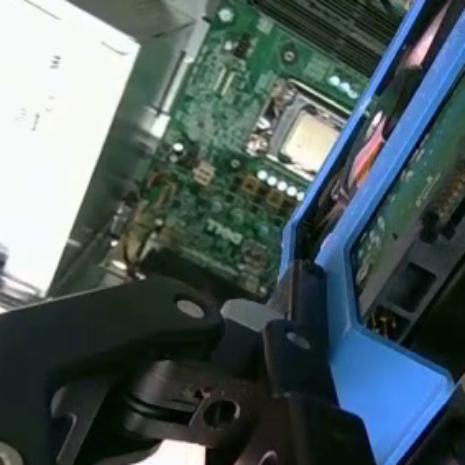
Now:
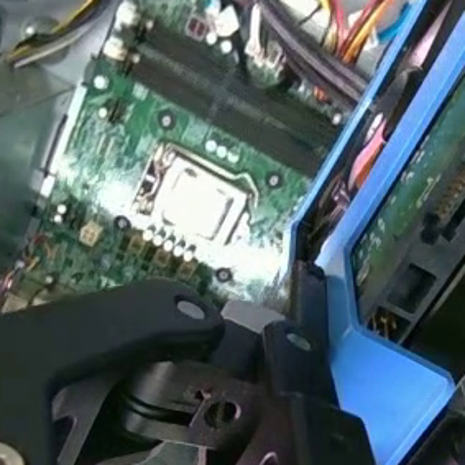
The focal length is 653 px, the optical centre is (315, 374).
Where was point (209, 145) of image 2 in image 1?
[331, 81]
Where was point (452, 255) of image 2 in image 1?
moved
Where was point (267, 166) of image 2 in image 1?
hidden
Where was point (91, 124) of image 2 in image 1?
[212, 58]
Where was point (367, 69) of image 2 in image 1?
out of view
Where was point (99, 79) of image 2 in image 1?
[224, 12]
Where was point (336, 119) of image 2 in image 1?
hidden
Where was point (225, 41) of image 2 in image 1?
out of view
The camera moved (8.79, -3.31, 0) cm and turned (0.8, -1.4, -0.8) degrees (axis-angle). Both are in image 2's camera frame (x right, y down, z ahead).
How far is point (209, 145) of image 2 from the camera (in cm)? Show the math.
In image 1: (331, 81)
Lens distortion: small
Corrected for the turn = (331, 81) rotated by (-0.8, 1.4, 0.8) degrees = (351, 92)
Disparity in x = 351 - 209 = 142 px
Pixels from centre = 351 - 315 = 36 px
Depth = (focal length * move right - pixels from centre * move ahead) / disparity = (653 * 8.79 - 36 * 0) / 142 = (5739.87 - 0) / 142 = 5739.87 / 142 = 40.4 cm
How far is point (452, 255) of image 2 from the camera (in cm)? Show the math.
In image 1: it moved, so can't triangulate
Depth by eye ≈ 12.8 cm
